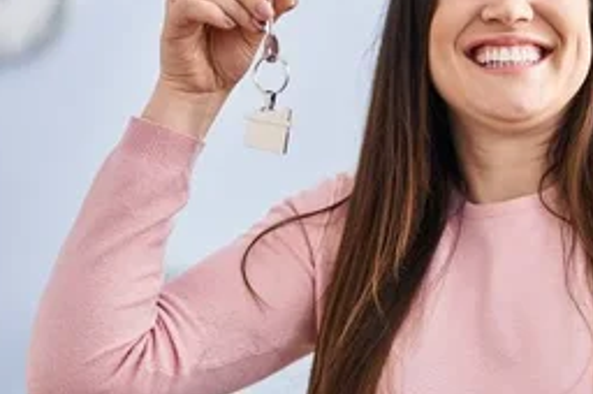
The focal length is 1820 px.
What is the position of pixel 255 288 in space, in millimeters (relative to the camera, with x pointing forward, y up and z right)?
(1599, -80, -35)

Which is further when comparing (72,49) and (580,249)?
(72,49)

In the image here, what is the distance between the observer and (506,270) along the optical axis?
1506 millimetres

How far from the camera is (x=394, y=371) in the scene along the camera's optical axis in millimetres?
1492

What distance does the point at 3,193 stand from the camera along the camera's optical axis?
376 cm

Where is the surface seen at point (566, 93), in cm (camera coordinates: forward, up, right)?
(153, 9, 23)

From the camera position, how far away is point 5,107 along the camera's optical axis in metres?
3.77

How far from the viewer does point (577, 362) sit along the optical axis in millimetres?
1429

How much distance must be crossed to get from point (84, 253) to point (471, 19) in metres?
0.38

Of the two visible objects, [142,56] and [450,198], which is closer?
[450,198]

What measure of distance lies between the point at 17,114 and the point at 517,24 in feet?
7.82

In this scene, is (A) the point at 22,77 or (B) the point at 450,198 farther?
(A) the point at 22,77

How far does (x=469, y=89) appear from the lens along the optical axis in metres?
1.53

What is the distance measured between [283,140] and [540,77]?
0.24m

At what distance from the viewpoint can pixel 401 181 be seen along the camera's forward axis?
5.19 feet

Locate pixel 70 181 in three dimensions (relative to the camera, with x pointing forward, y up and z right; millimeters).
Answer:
(3764, 30, -458)

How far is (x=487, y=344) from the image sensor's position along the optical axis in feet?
4.81

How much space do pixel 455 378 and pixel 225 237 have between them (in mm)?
2347

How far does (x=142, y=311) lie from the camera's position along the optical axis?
1.55m

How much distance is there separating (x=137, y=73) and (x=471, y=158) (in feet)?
7.38

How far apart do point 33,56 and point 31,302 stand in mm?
499
